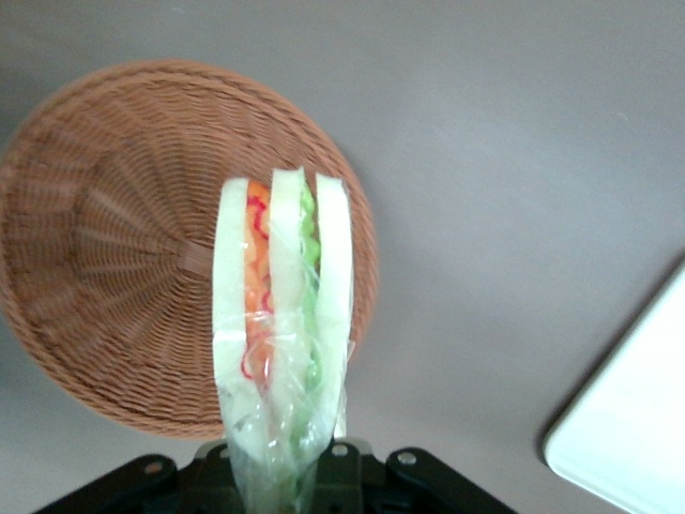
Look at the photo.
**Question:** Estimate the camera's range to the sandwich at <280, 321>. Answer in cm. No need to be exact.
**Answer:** 12

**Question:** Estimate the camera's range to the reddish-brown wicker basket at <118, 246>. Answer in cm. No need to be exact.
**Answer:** 35

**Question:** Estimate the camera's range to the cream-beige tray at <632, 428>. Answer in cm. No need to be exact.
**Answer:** 40

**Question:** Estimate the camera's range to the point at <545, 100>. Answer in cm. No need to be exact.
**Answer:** 34

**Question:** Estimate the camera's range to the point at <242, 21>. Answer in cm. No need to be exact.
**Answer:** 32

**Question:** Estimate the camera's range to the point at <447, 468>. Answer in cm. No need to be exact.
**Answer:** 11

